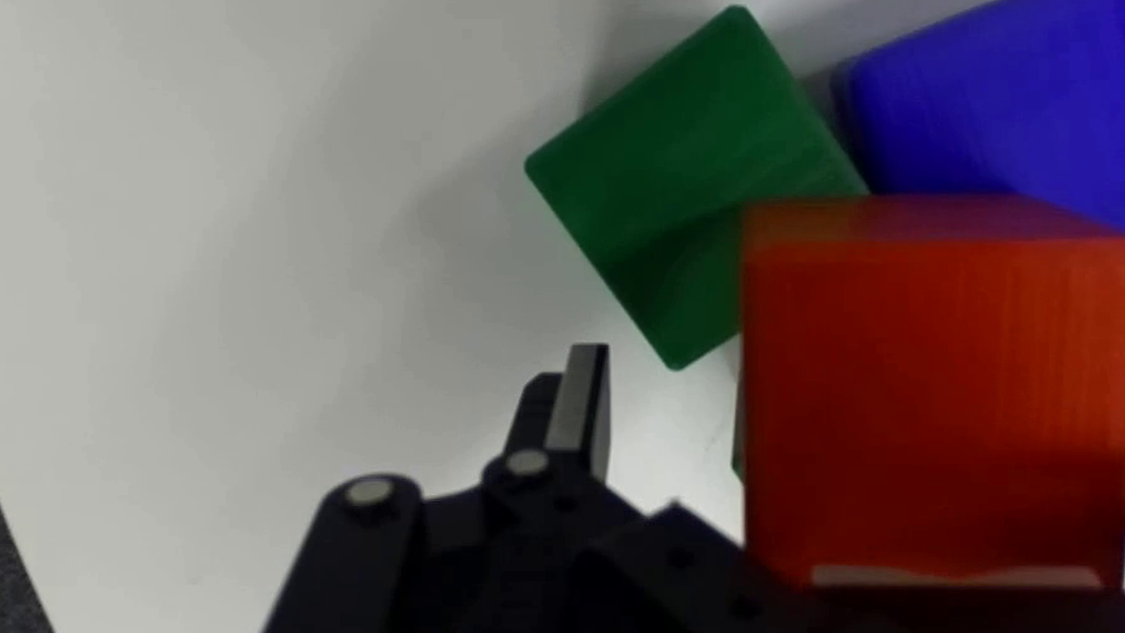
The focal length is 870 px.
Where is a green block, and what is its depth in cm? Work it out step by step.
Position in the image: (685, 171)
Edge pixels: (596, 272), (815, 110)
Size in pixels = sqrt((815 - 596)^2 + (272 - 110)^2) = 272 px
Physical size ≈ 4.9 cm
Depth = focal length * physical size / size in pixels = 870 * 4.9 / 272 = 15.7 cm
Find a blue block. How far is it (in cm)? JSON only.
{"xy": [1014, 101], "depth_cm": 14.8}
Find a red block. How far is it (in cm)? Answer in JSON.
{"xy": [950, 388], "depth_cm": 11.0}
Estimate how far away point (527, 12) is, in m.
0.202
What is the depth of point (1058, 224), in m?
0.116
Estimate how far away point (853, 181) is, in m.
0.154
